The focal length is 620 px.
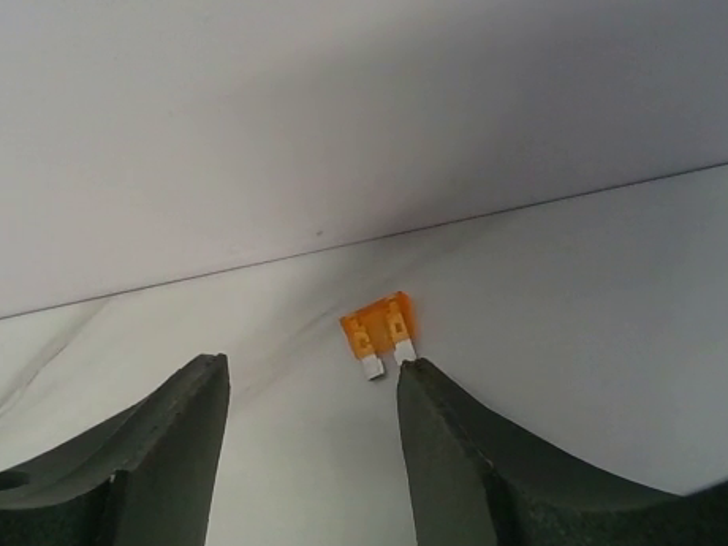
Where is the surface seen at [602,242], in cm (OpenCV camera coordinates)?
(5.5, -0.7, 14.7)

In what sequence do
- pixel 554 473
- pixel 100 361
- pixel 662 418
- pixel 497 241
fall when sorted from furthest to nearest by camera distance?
pixel 100 361, pixel 497 241, pixel 662 418, pixel 554 473

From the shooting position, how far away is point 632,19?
0.368 feet

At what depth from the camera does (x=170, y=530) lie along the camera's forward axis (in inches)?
3.58

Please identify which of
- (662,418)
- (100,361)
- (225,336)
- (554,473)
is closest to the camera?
(554,473)

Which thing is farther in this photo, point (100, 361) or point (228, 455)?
point (100, 361)

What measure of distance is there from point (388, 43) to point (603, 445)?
9.1cm

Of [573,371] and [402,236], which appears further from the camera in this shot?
[402,236]

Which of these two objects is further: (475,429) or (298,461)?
(298,461)

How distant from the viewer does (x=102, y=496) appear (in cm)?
6.4

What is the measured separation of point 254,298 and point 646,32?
12.6cm

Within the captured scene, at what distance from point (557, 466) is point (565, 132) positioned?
0.262 ft

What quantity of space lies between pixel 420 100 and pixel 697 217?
6.5 cm

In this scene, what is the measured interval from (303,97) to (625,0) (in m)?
0.062

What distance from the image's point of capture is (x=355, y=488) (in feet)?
0.498

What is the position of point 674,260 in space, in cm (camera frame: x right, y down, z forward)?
(6.6, -0.3, 13.7)

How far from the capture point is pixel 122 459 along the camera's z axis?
3.14 inches

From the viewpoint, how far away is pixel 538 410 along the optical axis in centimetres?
13.9

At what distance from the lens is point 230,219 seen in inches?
6.91

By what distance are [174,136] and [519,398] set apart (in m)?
0.100

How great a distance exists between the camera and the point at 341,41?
0.119 meters

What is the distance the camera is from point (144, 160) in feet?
0.505

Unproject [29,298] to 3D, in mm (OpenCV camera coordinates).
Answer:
(-131, 10, 235)
